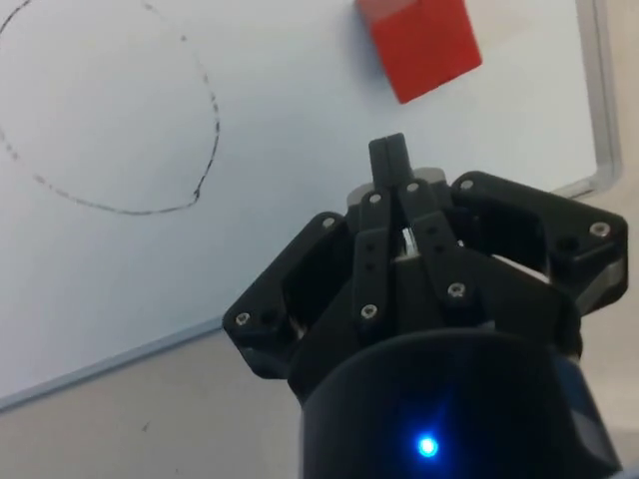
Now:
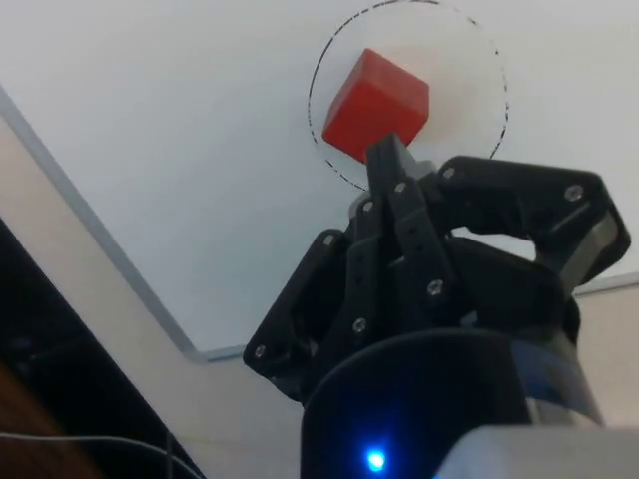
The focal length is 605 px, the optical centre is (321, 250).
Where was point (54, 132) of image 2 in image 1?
out of view
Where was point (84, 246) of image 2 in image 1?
out of view
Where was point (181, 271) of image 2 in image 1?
out of view
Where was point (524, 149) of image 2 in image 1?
[244, 142]
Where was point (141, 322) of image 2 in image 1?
out of view
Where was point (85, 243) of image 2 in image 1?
out of view
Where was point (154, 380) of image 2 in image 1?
out of view
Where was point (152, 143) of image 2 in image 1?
out of view
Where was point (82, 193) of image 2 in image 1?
out of view
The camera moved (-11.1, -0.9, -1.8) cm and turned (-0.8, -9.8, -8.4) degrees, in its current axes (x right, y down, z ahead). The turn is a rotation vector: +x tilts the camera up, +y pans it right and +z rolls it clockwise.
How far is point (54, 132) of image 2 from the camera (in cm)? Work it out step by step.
In image 1: out of view, so can't triangulate
Depth by eye: about 46.9 cm
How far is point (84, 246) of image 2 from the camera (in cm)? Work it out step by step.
In image 1: out of view, so can't triangulate
Depth by eye: about 54.6 cm
